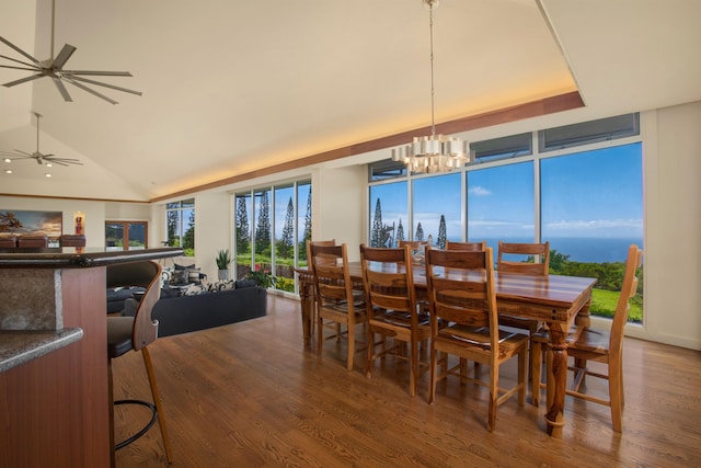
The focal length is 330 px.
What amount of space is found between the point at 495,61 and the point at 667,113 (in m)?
1.95

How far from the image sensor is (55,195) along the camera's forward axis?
9125mm

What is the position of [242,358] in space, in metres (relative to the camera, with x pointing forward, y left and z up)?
(3.12, 1.01, -1.17)

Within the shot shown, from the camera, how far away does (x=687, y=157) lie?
3.28 metres

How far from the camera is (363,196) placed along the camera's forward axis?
249 inches

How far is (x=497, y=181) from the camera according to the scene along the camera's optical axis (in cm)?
469

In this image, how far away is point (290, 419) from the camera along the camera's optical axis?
212cm

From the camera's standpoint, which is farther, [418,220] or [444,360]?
[418,220]

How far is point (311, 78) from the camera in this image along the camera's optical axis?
3.84 meters

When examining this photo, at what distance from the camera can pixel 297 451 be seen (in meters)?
1.82

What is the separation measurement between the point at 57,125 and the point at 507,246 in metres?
8.32

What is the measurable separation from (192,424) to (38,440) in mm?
1420

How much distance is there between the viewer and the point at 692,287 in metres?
3.25

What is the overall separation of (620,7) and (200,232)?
27.5 ft

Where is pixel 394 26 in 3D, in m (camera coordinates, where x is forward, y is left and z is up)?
(2.89, -0.39, 1.80)

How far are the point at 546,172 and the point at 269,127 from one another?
396cm

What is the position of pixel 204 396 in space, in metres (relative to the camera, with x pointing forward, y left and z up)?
(2.42, 1.06, -1.18)

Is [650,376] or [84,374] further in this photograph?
[650,376]

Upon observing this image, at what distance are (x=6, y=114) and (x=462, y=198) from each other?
26.0 feet

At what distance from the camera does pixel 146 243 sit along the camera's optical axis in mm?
11711

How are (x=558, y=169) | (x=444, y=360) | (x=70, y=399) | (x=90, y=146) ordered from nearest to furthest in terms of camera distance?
(x=70, y=399) → (x=444, y=360) → (x=558, y=169) → (x=90, y=146)

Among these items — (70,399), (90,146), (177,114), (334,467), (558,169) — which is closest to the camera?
(70,399)

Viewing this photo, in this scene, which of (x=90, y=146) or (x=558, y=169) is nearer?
(x=558, y=169)
